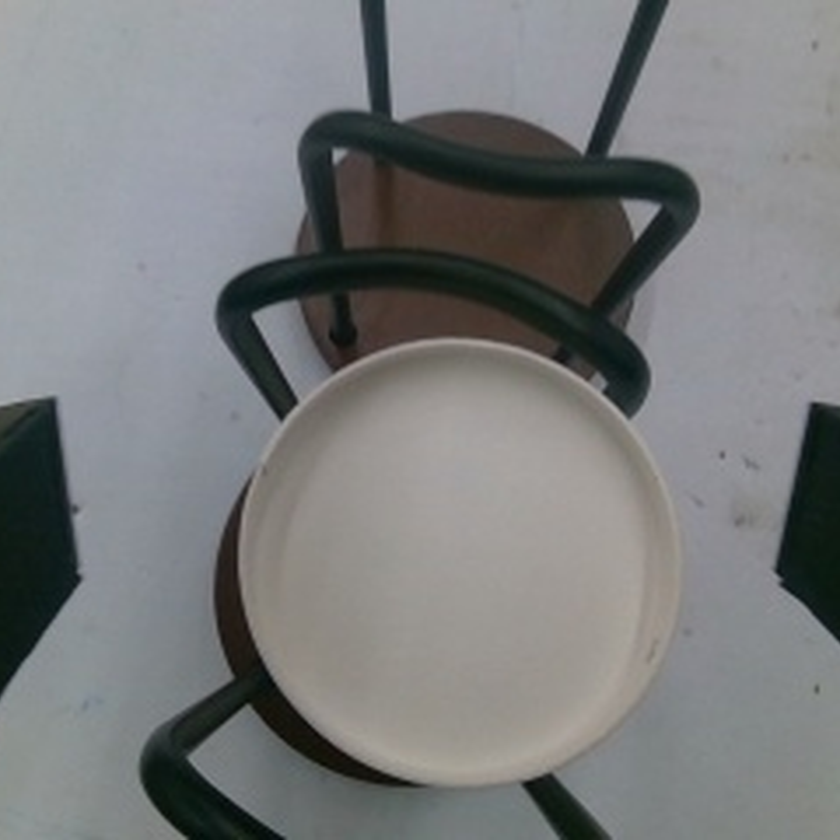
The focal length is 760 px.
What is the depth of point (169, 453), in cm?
24.0
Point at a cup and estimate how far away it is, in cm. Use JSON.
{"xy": [456, 558], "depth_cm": 9.8}
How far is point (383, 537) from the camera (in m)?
0.099
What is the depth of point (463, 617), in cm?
9.6
